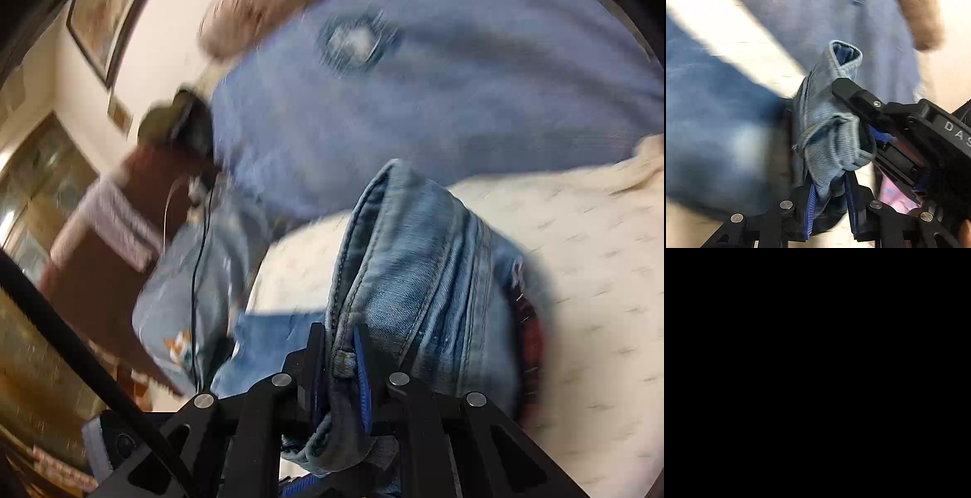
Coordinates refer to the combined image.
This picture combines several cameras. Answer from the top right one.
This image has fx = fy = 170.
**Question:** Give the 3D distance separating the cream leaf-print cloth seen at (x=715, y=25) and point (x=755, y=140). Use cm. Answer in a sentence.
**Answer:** The distance is about 23.1cm.

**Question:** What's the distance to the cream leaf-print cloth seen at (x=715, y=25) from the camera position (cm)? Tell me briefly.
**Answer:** About 22.7cm from the camera.

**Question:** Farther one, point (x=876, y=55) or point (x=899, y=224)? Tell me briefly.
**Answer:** Farther: point (x=876, y=55)

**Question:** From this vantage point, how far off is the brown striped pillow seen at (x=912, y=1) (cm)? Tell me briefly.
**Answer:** Close to 41.7cm.

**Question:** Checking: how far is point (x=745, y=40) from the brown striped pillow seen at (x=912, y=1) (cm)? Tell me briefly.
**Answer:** 58.3cm or so.

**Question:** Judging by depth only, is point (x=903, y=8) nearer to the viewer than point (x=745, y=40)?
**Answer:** No.

